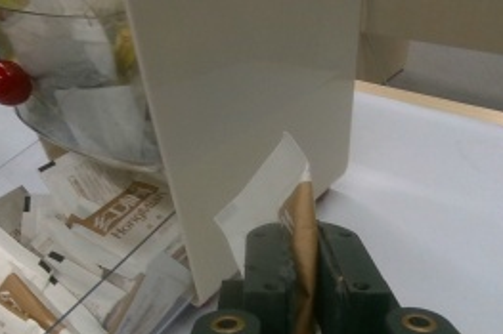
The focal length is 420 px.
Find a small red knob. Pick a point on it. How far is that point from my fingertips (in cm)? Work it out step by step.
Where the fingertips would meet: pixel (292, 253), depth ≈ 11.2 cm
Small red knob: pixel (4, 79), depth ≈ 15.9 cm
Forward = object depth − fingertip depth = 15.9 − 11.2 = 4.7 cm
Right of the fingertips ≈ -10.7 cm
Down from the fingertips ≈ -6.4 cm
Total distance = √(forward² + right² + down²) = √(4.7² + (-10.7)² + (-6.4)²) = 13.3 cm
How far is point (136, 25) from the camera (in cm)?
13.0
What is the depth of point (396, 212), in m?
0.29
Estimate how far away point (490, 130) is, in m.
0.37
